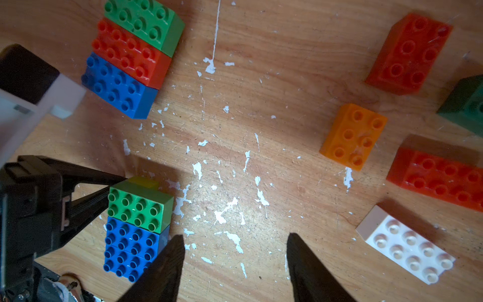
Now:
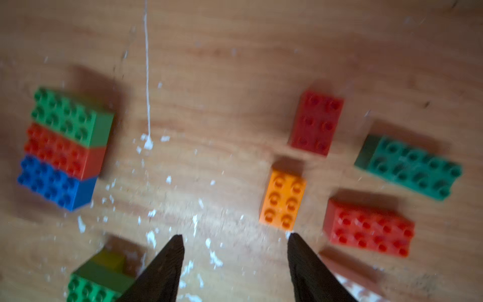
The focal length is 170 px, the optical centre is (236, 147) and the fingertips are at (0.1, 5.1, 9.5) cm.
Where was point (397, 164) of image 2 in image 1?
out of view
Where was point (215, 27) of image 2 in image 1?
out of view
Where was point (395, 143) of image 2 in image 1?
out of view
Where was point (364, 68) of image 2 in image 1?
out of view
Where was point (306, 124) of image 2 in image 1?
[403, 51]
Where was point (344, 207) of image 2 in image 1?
[423, 152]
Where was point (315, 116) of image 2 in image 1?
[416, 42]
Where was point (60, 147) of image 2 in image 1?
[131, 46]
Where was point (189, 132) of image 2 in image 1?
[256, 59]
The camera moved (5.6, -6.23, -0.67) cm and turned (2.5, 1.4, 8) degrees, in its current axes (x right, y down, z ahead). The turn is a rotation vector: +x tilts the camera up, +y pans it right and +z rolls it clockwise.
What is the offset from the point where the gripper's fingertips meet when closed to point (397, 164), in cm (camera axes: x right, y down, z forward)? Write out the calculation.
Match in image 1: out of view, so can't triangulate
Depth by eye ≈ 14.1 cm
Right of the camera = (x - centre x) * depth / focal length = (397 - 236) * 14.1 / 170 = 13.4 cm
Down from the camera = (y - centre y) * depth / focal length = (164 - 147) * 14.1 / 170 = 1.4 cm
From the fingertips = (right, down, depth) - fingertips = (13.4, 1.4, 14.1) - (0.1, 5.1, 9.5) = (13.3, -3.7, 4.6) cm
Is that point where the fingertips would close? no
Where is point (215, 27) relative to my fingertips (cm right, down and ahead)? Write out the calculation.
Match in image 1: out of view, so can't triangulate
Depth by eye ≈ 16.6 cm
Right of the camera ≈ -2.1 cm
Down from the camera ≈ -11.0 cm
From the fingertips = (right, down, depth) - fingertips = (-2.1, -11.0, 16.6) - (0.1, 5.1, 9.5) = (-2.2, -16.1, 7.1) cm
Is that point where the fingertips would close? no
